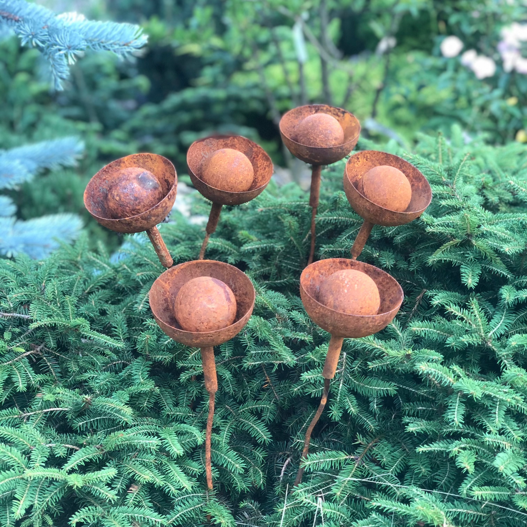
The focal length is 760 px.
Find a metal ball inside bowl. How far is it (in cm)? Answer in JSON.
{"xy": [350, 293], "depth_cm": 62.5}
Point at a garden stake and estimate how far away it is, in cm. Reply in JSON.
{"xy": [202, 339], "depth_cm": 63.0}
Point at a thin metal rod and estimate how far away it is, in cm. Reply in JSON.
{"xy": [327, 377], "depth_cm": 68.9}
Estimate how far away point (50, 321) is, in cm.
78.9
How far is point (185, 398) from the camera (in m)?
0.785
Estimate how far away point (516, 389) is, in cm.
72.9
